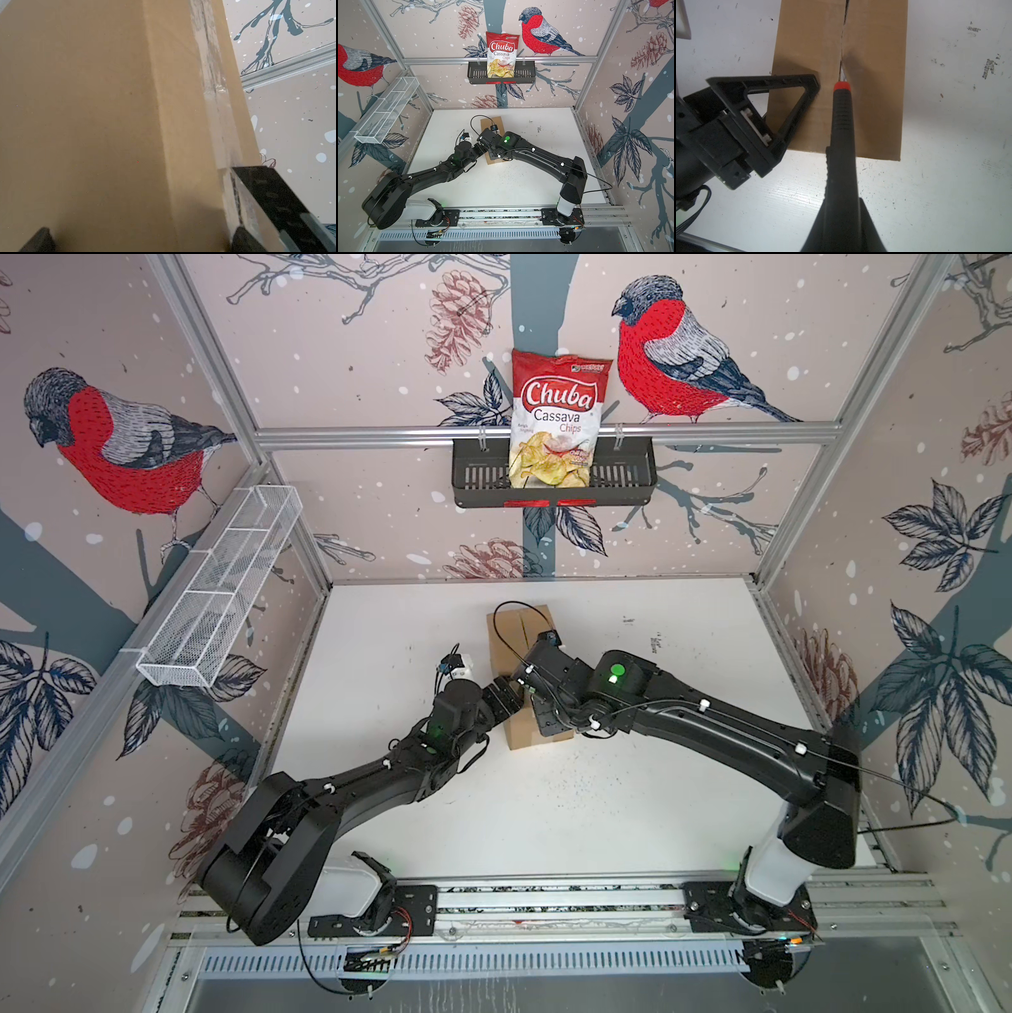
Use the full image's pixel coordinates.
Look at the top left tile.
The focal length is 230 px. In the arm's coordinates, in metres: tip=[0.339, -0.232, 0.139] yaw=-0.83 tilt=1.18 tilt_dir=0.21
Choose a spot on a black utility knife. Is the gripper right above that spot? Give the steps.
Black utility knife: at (286, 215)
Spot straight below the gripper: (138, 238)
Error right in the image ≈ 0.047 m
Error up in the image ≈ 0.008 m
Image right, in the arm's axes = (cos(yaw), sin(yaw)) = (cos(-0.83), sin(-0.83)) = (0.675, -0.738)
Image up, in the arm's axes = (-sin(yaw), cos(yaw)) = (0.738, 0.675)
Move = error right * image right + error up * image up = 0.047 * (0.675, -0.738) + 0.008 * (0.738, 0.675) = (0.038, -0.029) m
Target = tip + move = (0.339, -0.232) + (0.038, -0.029) = (0.377, -0.261) m
Length of the move = sqrt(0.038^2 + (-0.029)^2) = 0.048 m
Lined up (within 0.02 m)? 0.048 >= 0.02, so no
